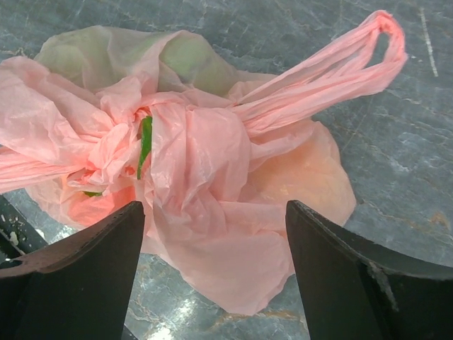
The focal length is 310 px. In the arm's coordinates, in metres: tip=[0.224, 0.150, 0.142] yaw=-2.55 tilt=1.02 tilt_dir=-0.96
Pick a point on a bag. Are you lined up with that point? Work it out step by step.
Bag: at (125, 120)
Spot straight below the gripper: (215, 206)
Offset right in the image ≈ -0.044 m
Offset up in the image ≈ 0.043 m
Image right, in the arm's axes = (cos(yaw), sin(yaw)) = (cos(-2.55), sin(-2.55)) = (-0.830, -0.558)
Image up, in the arm's axes = (-sin(yaw), cos(yaw)) = (0.558, -0.830)
Move = offset right × image right + offset up × image up = -0.044 × (-0.830, -0.558) + 0.043 × (0.558, -0.830) = (0.061, -0.011) m
Target = tip + move = (0.224, 0.150) + (0.061, -0.011) = (0.285, 0.139) m
Length of the move = √(0.061² + (-0.011)²) = 0.062 m
Lined up (within 0.02 m)? 0.062 ≥ 0.02, so no
